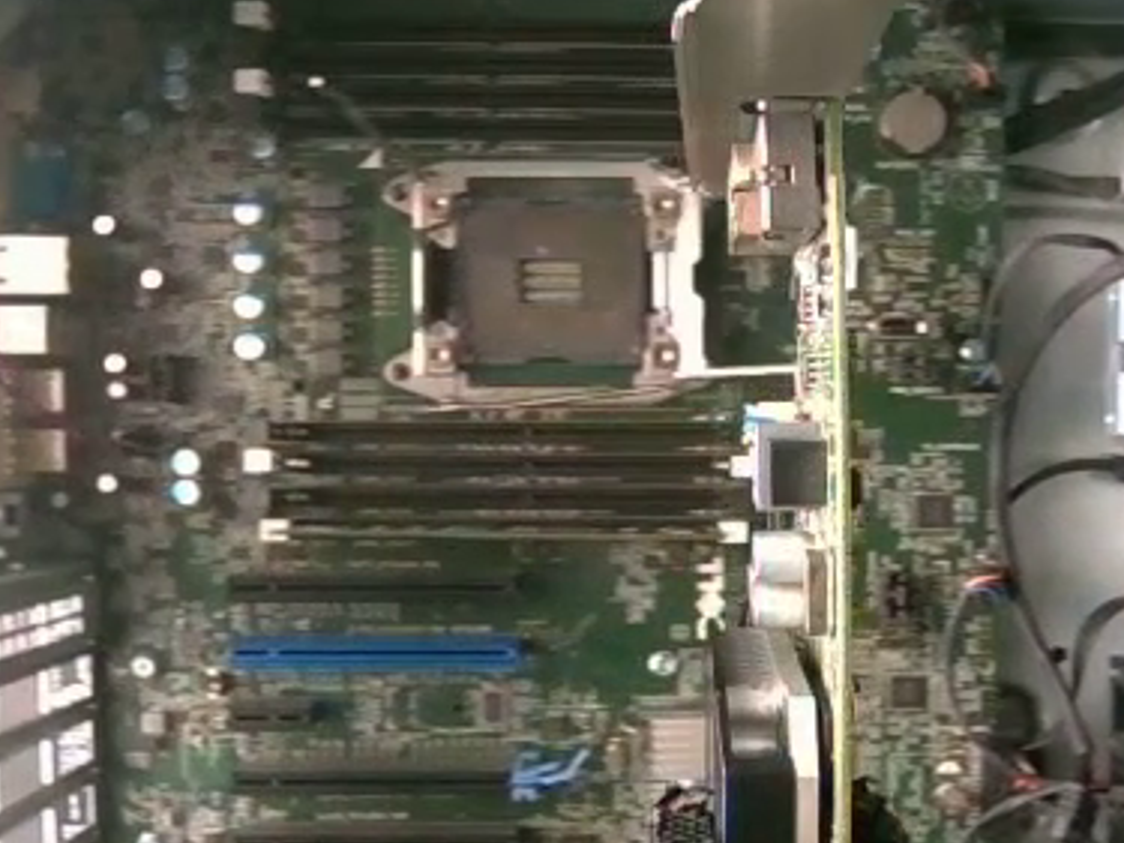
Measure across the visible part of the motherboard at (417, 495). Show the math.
Physical size ≈ 28.7 cm
Endpoints: (70, 495), (981, 495)
Apparent size = 981 − 70 = 911 px
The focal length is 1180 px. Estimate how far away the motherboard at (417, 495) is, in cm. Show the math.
Distance = focal length × physical size ÷ apparent size = 1180 × 28.7 ÷ 911 = 37.2 cm
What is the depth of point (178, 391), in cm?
36.8
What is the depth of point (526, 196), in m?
0.370
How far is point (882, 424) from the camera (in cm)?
37.8
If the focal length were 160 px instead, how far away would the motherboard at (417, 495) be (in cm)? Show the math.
Distance = focal length × physical size ÷ apparent size = 160 × 28.7 ÷ 911 = 5.0 cm
